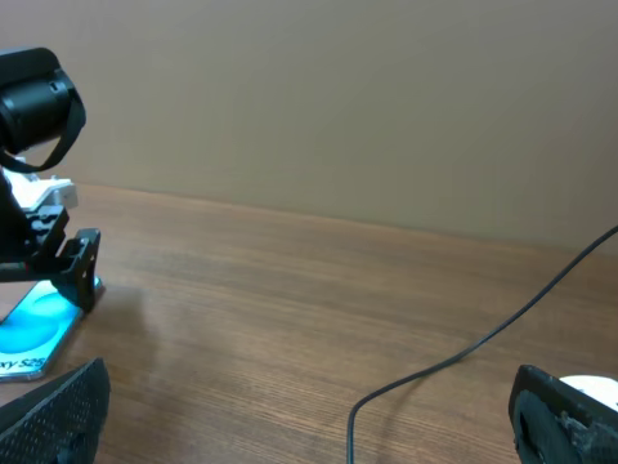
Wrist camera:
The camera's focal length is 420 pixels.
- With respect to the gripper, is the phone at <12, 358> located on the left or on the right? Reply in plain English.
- To center on the phone at <12, 358>, the arm must translate left.
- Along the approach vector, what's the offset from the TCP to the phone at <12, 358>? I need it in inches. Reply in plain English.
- Ignoring sideways offset, the phone at <12, 358> is ahead of the fingertips along the tool axis by 7.7 inches.
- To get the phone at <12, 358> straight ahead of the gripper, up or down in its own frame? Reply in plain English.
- In the gripper's own frame, pointing straight at the phone at <12, 358> requires the gripper to move down.
